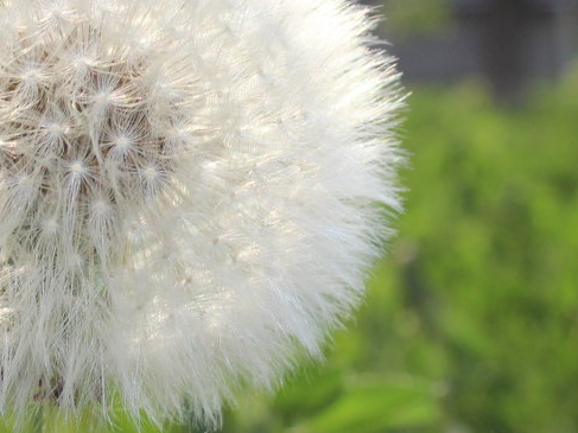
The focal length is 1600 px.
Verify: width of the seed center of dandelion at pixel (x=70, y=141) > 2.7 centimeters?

no

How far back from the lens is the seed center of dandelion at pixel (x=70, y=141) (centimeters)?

Its depth is about 11 centimeters.

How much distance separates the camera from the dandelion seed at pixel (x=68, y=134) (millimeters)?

Maybe 108 millimeters.

